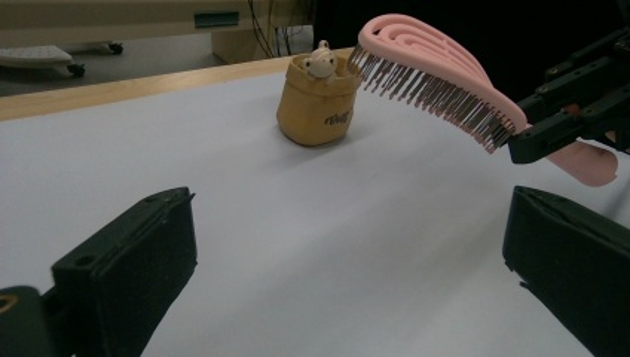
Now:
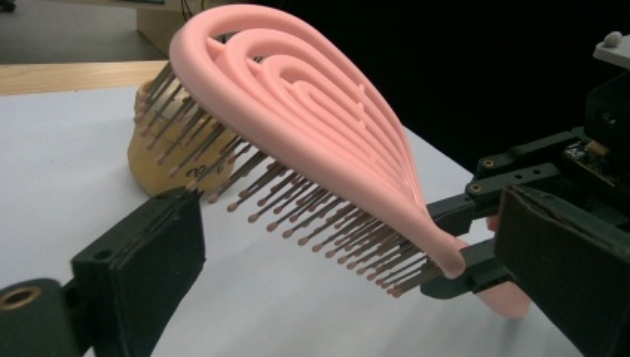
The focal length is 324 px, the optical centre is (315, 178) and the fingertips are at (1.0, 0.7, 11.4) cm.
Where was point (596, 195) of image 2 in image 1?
out of view
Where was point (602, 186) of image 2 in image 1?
out of view
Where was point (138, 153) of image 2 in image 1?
[289, 110]
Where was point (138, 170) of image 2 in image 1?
[290, 123]
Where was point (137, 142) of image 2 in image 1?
[289, 101]
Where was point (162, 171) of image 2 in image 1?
[310, 119]
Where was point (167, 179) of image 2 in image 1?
[313, 126]
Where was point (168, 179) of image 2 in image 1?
[314, 126]
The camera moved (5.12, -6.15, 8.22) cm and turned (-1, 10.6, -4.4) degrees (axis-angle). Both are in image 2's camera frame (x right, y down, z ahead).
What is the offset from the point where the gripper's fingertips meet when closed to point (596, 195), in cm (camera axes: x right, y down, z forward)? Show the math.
Match in image 1: out of view, so can't triangulate
Estimated depth ≈ 16.4 cm
Right of the camera ≈ 14.4 cm
Down from the camera ≈ 0.9 cm
Offset = (right, down, depth) − fingertips = (14.4, 0.9, 16.4) − (1.0, 0.7, 11.4) = (13.4, 0.2, 5.0) cm
If I closed now, would that point be between the fingertips? no
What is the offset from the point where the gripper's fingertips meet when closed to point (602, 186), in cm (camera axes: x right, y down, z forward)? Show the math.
Match in image 1: out of view, so can't triangulate
Estimated depth ≈ 16.1 cm
Right of the camera = (x − centre x) × depth / focal length = (602 − 315) × 16.1 / 324 = 14.3 cm
Down from the camera = (y − centre y) × depth / focal length = (186 − 178) × 16.1 / 324 = 0.4 cm
Offset = (right, down, depth) − fingertips = (14.3, 0.4, 16.1) − (1.0, 0.7, 11.4) = (13.3, -0.3, 4.7) cm
If I closed now, would that point be between the fingertips? no
